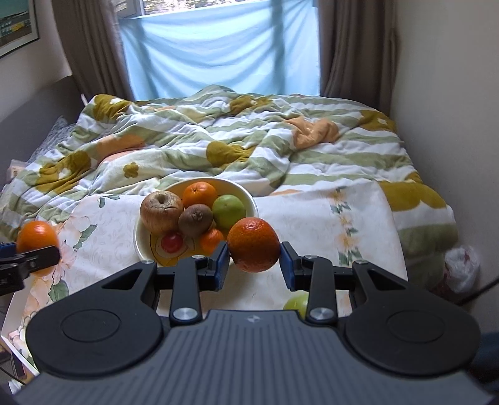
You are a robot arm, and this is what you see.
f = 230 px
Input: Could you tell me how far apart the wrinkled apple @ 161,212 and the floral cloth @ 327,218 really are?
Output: 25.4 cm
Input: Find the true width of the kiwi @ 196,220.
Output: 5.2 cm
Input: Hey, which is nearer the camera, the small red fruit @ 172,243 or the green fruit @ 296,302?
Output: the green fruit
